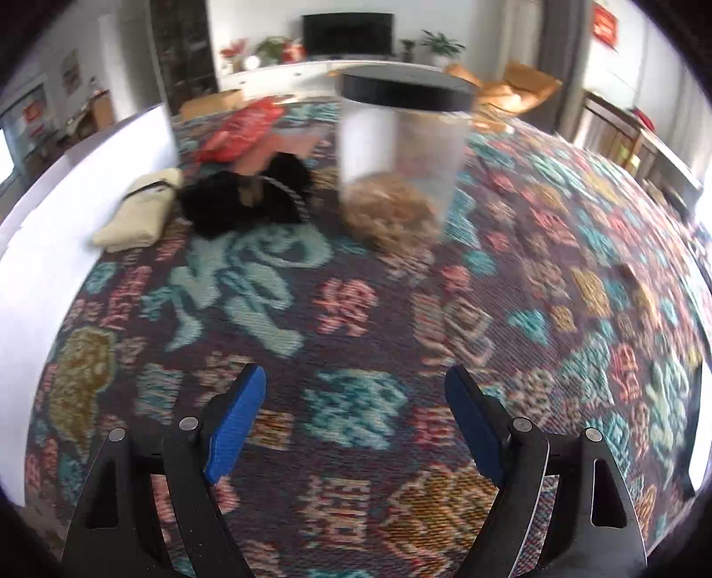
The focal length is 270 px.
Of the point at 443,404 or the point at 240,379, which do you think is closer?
the point at 240,379

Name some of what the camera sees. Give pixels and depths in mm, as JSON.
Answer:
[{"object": "patterned rug", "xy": [347, 311], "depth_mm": 149}, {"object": "black fluffy toy", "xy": [243, 200], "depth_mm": 174}]

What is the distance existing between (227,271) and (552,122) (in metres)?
2.67

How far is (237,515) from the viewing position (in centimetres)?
8.4

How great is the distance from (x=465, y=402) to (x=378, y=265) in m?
0.10

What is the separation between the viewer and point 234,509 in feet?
0.28

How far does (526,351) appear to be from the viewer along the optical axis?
0.428 ft

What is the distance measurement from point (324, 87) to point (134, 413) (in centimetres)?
282.3

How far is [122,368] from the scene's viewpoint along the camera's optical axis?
0.12 m

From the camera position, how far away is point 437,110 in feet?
0.34

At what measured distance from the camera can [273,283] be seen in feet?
0.53

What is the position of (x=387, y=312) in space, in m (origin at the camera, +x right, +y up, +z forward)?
(0.019, -0.010, 0.148)

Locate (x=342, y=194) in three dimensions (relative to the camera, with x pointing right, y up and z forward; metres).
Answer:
(-0.007, 0.068, 0.178)

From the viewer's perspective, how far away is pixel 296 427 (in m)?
0.11

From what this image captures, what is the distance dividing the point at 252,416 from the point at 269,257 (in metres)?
0.11

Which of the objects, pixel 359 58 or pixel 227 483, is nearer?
pixel 227 483

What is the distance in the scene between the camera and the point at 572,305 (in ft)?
0.48

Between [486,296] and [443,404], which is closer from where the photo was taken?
[443,404]
